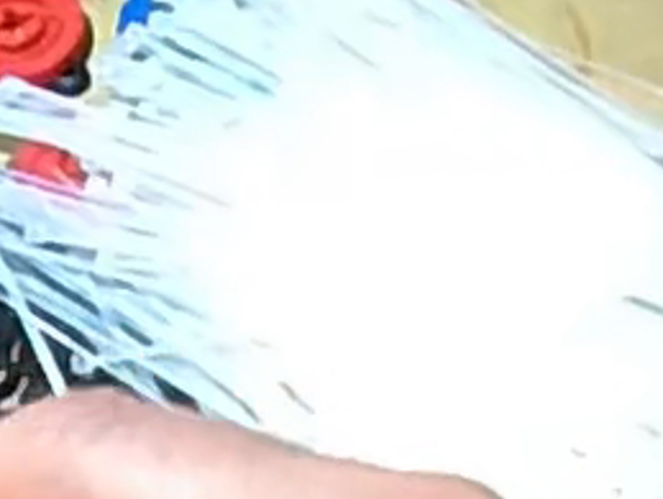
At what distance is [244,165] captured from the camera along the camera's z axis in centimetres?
35.1

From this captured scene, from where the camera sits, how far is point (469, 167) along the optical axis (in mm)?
356

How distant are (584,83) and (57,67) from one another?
0.123 m

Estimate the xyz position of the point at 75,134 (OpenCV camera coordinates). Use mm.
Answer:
(-57, -26, 357)

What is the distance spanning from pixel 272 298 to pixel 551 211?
0.212ft

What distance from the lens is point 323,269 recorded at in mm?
341

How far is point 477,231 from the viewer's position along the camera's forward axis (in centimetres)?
34.8

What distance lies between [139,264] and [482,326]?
73 millimetres

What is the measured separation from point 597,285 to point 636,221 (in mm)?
18

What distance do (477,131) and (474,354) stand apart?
0.054 m

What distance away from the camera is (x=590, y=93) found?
1.212ft

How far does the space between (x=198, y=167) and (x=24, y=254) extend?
42 millimetres

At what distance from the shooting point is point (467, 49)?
0.371m

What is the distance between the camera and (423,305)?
340 millimetres

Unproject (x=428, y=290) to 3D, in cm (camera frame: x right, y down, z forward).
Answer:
(2.1, 0.9, 34.1)

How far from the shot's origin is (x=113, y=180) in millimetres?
347

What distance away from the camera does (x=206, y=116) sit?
35.6cm

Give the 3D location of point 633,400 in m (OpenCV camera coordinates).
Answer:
(0.062, 0.031, 0.330)
